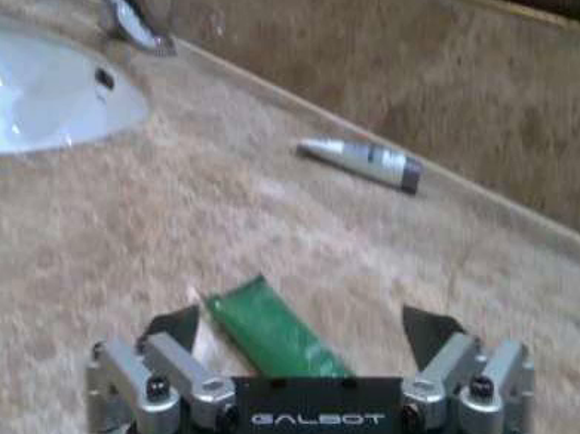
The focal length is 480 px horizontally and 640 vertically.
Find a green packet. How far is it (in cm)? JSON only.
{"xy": [281, 345], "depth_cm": 23.2}
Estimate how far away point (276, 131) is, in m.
0.482
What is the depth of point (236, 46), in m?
0.634
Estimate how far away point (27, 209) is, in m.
0.298
